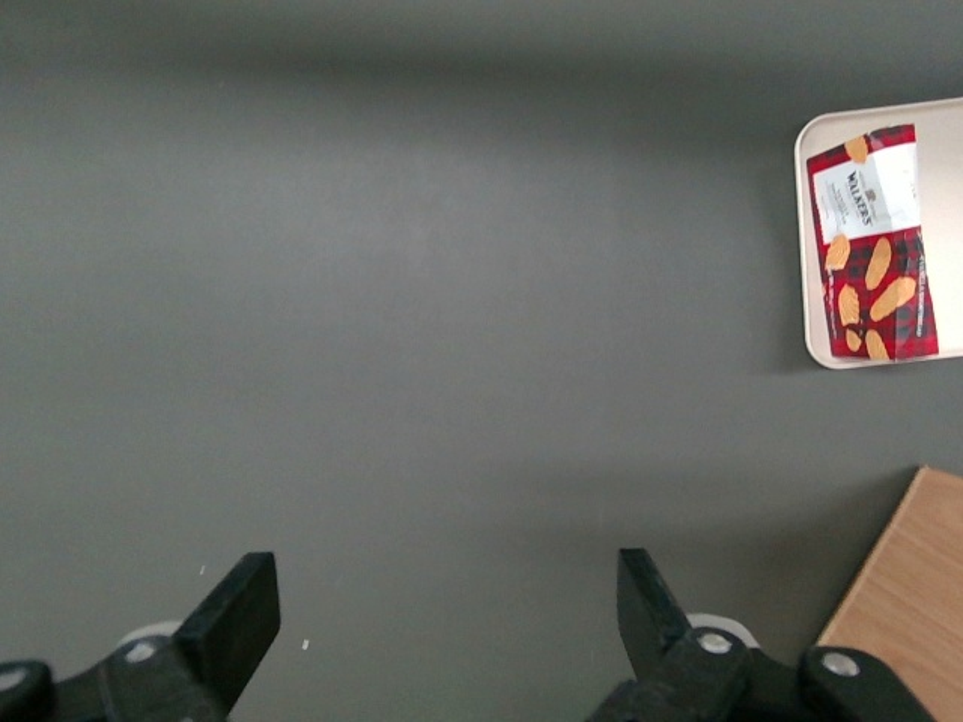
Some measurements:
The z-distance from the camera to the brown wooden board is 22.6 inches.
